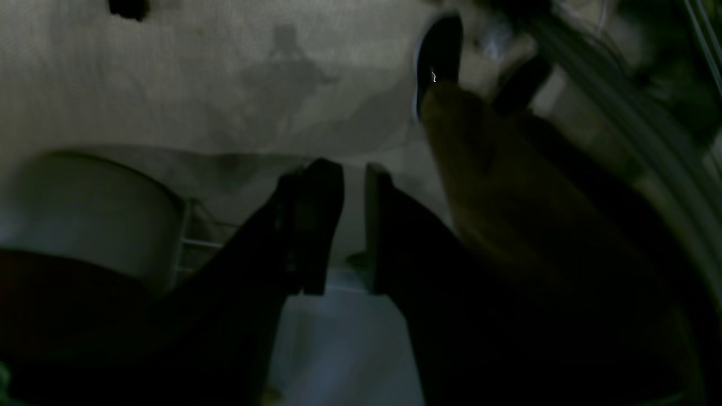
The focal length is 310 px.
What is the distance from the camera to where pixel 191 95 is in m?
0.150

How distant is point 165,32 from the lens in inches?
5.09

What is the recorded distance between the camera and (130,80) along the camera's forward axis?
14.2cm

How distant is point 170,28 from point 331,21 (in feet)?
0.222

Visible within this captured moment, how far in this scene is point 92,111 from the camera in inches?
5.94

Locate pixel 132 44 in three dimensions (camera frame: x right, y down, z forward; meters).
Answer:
(-0.098, -0.068, 0.132)

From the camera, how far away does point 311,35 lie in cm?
13.5

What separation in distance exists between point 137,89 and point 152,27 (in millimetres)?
32

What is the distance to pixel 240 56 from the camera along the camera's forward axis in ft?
0.456

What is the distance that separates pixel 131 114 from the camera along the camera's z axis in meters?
0.154

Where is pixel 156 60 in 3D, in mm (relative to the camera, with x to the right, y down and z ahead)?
(-91, -64, 137)

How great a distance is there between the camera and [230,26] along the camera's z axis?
13.0 centimetres

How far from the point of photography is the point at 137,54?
13.5cm

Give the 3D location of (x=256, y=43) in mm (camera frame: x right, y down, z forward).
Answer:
(-46, -71, 136)
